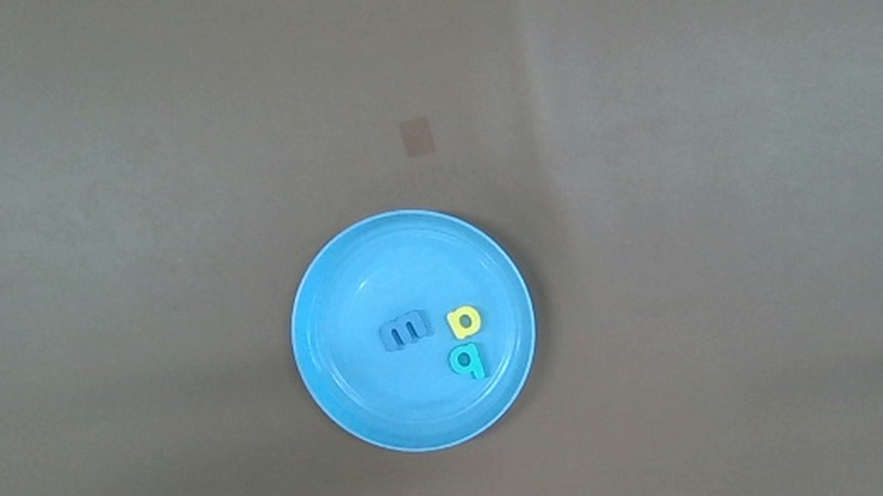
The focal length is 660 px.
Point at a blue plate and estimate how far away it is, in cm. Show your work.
Position in the image: (412, 307)
Edges: (359, 222), (468, 439)
Apparent size = sqrt((468 - 359)^2 + (439 - 222)^2) = 243 px
Actual size: about 19.8 cm
Depth = focal length * actual size / apparent size = 660 * 19.8 / 243 = 53.8 cm
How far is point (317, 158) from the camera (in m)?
0.543
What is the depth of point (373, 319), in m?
0.551
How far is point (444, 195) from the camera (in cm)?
54.3
